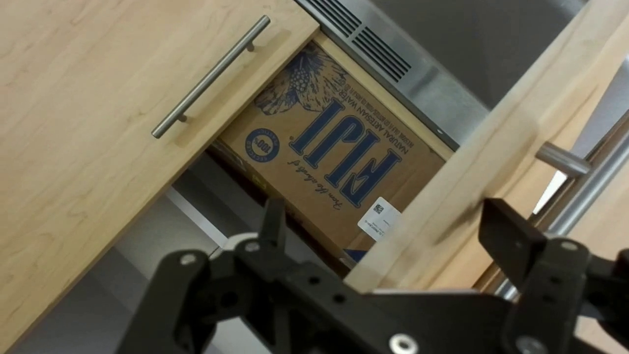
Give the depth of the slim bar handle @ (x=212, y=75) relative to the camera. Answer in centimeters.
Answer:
43.1 cm
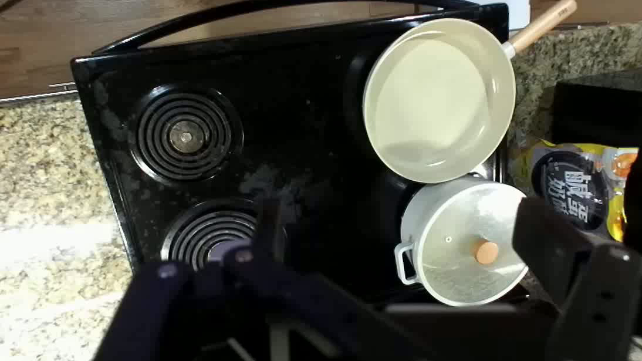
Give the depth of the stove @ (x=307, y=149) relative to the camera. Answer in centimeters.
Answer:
77.1 cm
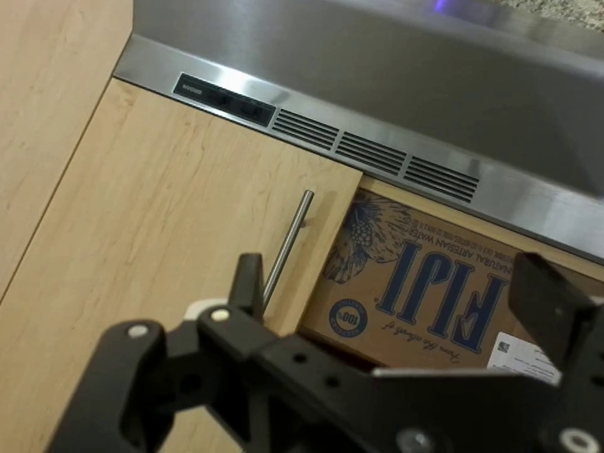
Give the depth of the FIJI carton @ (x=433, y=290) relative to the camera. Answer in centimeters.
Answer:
54.2 cm
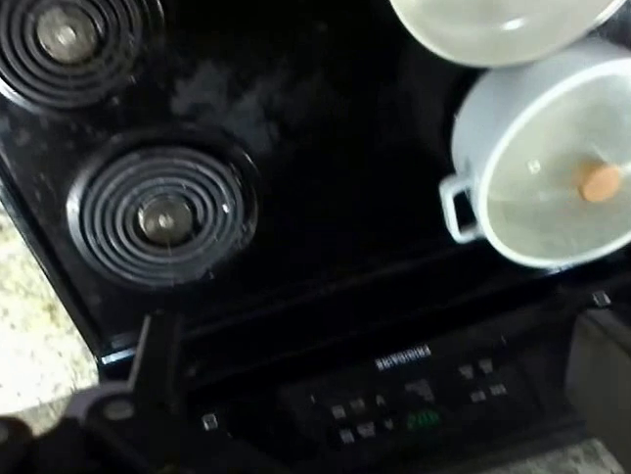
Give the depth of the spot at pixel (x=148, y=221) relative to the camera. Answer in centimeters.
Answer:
82.6 cm
